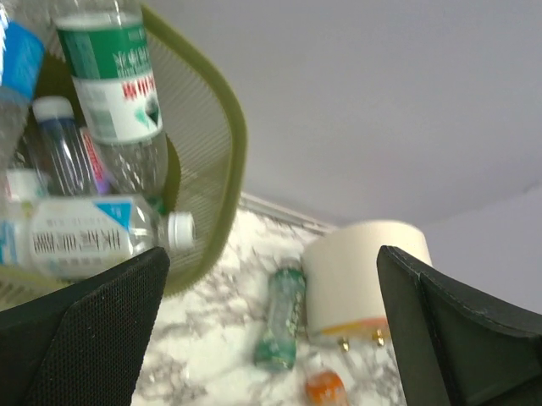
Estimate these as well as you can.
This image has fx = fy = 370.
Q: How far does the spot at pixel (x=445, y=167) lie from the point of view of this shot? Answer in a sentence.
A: The distance between the lens and the spot at pixel (x=445, y=167) is 707mm.
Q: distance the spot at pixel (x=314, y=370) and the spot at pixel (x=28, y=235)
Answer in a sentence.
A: The distance of the spot at pixel (x=314, y=370) from the spot at pixel (x=28, y=235) is about 590mm.
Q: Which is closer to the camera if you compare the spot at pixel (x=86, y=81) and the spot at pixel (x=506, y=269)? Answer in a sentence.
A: Comparing how far the spot at pixel (x=86, y=81) and the spot at pixel (x=506, y=269) are from the camera, the nearer is the spot at pixel (x=86, y=81).
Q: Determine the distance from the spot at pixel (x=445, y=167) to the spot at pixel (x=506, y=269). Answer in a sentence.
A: The spot at pixel (x=506, y=269) lies at a distance from the spot at pixel (x=445, y=167) of about 313mm.
